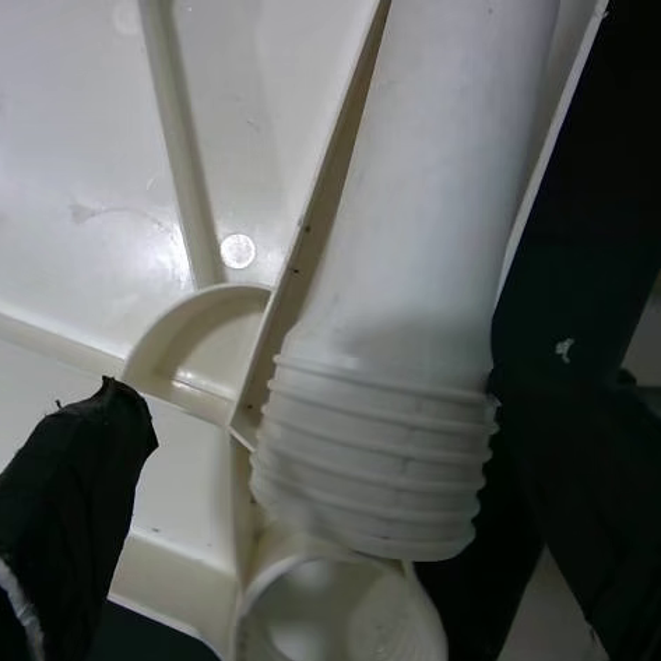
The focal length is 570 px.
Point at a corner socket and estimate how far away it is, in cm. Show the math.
Position in the image: (337, 622)
Endpoints: (242, 596), (425, 596)
Size in pixels = 425 - 242 = 183 px
Actual size ≈ 5.1 cm
Distance from the camera = focal length × actual size / size in pixels = 570 × 5.1 / 183 = 15.9 cm
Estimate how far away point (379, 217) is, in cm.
11.7
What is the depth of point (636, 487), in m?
0.066
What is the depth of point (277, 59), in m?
0.155
